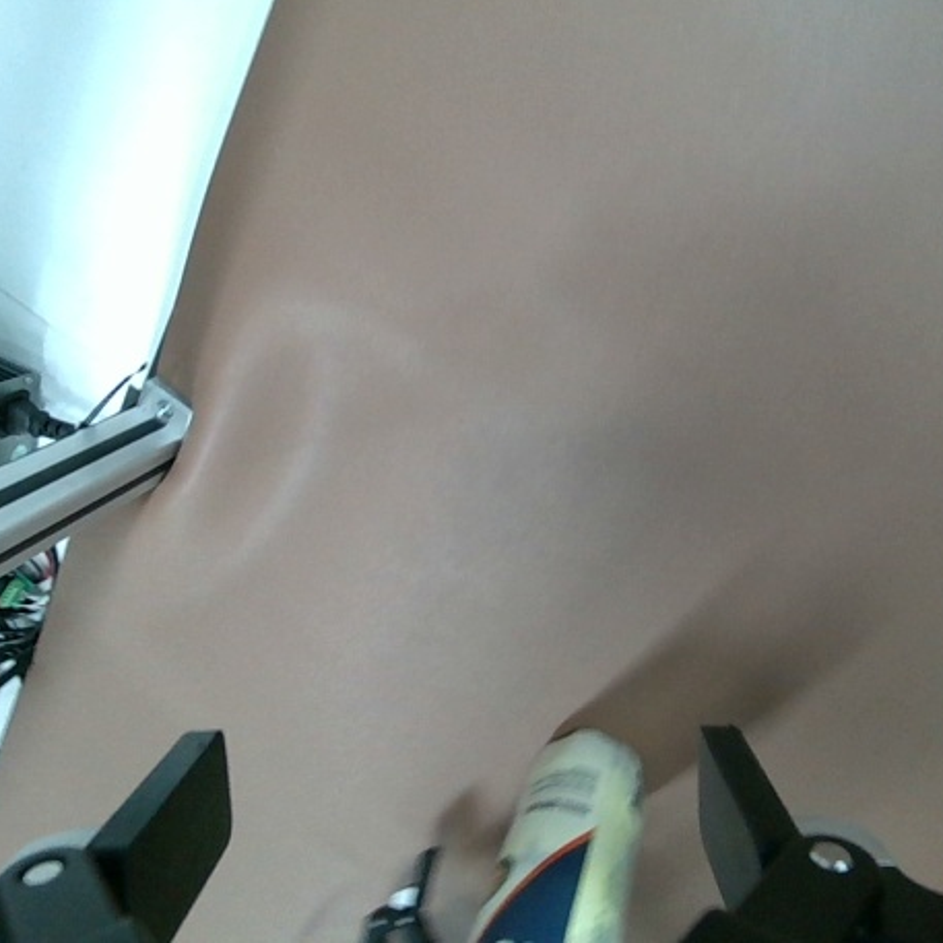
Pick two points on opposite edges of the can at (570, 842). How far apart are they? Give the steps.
Real span ≈ 7.2 cm
Opposite edges: (508, 832), (634, 854)
Span in the image = sqrt((634 - 508)^2 + (854 - 832)^2) = 128 px
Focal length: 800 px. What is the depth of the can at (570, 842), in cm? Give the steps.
Distance = focal length * real span / span in the image = 800 * 7.2 / 128 = 45.0 cm
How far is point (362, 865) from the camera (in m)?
0.627
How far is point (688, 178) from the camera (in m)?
0.386
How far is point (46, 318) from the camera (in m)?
0.526
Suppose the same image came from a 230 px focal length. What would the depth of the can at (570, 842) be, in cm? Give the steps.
Distance = focal length * real span / span in the image = 230 * 7.2 / 128 = 12.9 cm
